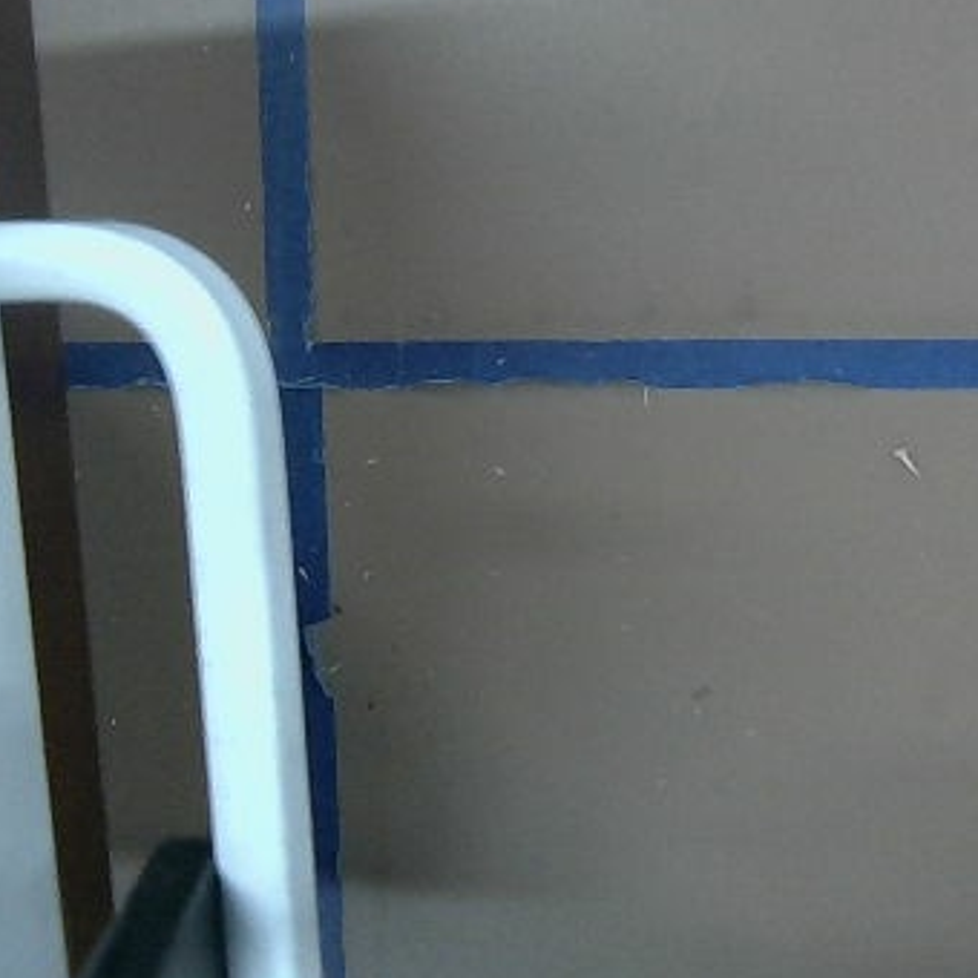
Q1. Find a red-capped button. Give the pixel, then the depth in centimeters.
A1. I can't see the red-capped button here.

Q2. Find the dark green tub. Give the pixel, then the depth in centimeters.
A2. The camera can't see the dark green tub from here.

